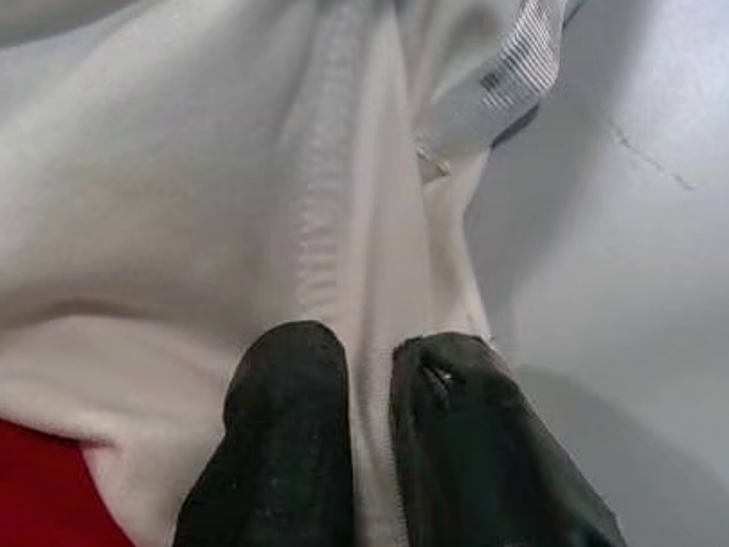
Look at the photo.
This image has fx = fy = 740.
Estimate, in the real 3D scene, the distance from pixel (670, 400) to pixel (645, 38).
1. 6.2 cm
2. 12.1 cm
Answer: 1
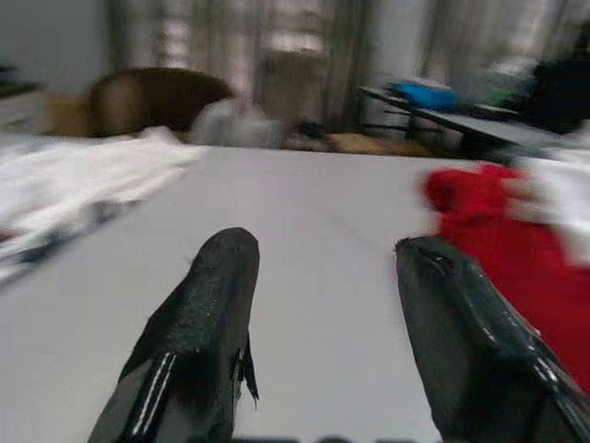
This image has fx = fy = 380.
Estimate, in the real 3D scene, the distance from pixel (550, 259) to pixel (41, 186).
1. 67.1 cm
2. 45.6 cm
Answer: 2
